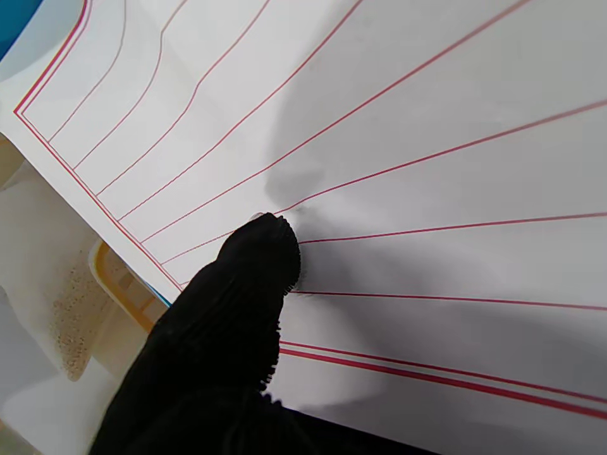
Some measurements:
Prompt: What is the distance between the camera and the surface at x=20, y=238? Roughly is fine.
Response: About 40 centimeters.

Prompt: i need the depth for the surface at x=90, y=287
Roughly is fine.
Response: About 43 centimeters.

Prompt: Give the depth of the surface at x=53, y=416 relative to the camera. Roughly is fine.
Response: About 35 centimeters.

